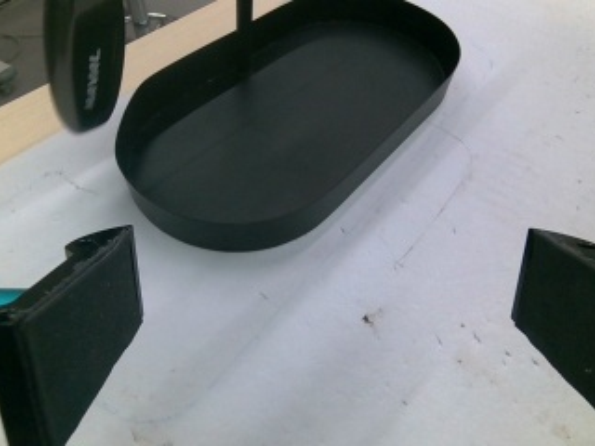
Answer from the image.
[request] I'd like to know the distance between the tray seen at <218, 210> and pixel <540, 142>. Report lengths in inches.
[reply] It comes to 10 inches.
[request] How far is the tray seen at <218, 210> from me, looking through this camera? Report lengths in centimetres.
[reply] 25 centimetres, roughly.
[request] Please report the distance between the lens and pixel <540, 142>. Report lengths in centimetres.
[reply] Roughly 31 centimetres.
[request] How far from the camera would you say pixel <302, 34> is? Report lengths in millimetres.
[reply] The depth is 366 millimetres.
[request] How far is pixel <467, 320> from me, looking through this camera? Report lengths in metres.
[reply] Maybe 0.22 metres.
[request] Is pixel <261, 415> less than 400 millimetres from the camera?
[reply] yes
